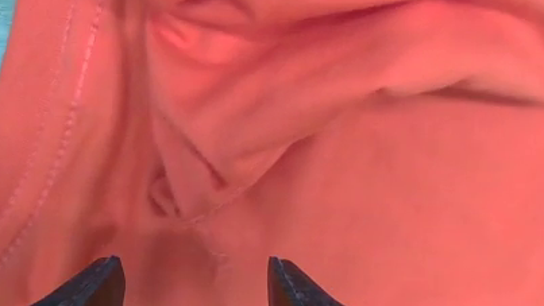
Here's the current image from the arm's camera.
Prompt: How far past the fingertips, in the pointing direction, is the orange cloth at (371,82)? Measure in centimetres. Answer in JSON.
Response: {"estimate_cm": 4.7}

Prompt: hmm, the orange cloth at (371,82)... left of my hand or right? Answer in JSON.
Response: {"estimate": "right"}

